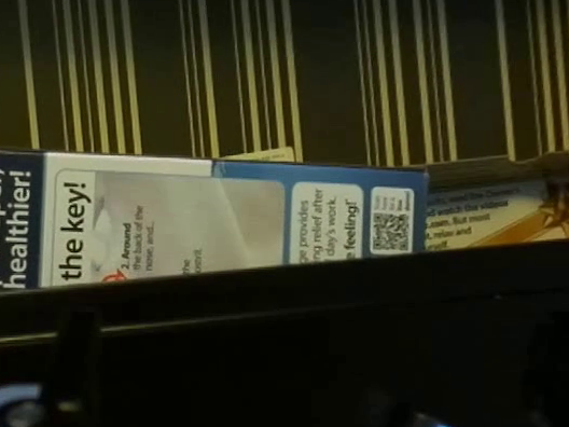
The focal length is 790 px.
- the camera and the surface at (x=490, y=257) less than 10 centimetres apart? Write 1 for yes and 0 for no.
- 0
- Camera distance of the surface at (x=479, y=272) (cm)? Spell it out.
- twenty-seven centimetres
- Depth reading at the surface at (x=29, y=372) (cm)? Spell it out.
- twenty-four centimetres
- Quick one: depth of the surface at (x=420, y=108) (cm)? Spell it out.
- forty-seven centimetres
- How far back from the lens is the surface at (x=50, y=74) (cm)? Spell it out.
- forty-three centimetres
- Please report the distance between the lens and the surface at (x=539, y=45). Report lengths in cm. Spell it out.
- forty-nine centimetres
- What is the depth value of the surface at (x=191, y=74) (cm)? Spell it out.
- forty-five centimetres
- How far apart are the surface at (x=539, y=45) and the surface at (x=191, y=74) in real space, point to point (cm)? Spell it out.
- twenty centimetres
